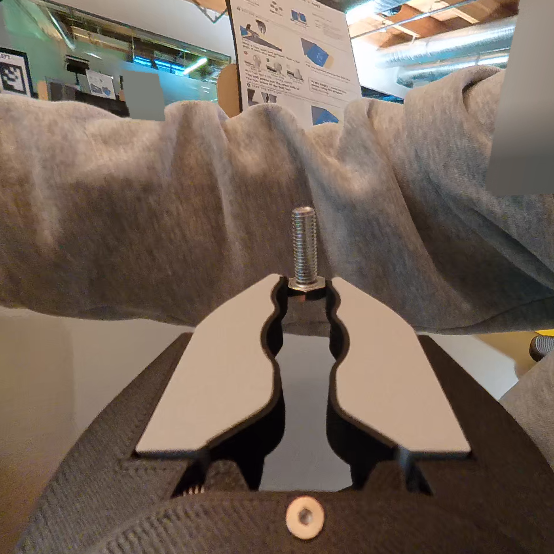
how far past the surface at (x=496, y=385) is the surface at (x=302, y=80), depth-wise 0.301 m behind.
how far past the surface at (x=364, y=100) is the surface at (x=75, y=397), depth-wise 0.054 m behind.
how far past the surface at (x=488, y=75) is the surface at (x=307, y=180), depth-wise 0.060 m behind.
